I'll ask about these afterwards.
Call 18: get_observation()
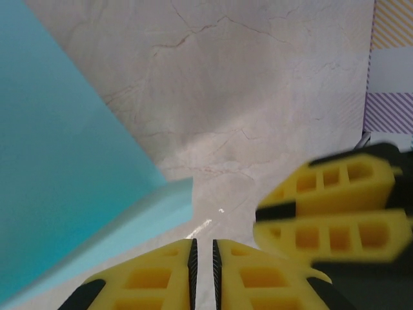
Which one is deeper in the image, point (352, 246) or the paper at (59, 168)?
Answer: paper at (59, 168)
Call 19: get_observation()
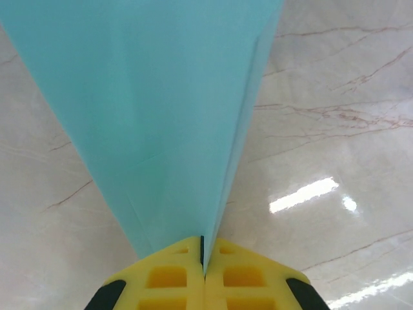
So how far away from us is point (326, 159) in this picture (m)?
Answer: 0.092
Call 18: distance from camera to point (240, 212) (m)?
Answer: 0.238
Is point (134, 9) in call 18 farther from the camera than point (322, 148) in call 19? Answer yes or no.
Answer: Yes
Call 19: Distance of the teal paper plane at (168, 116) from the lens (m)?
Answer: 0.087
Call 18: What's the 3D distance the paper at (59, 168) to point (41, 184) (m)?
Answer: 0.010
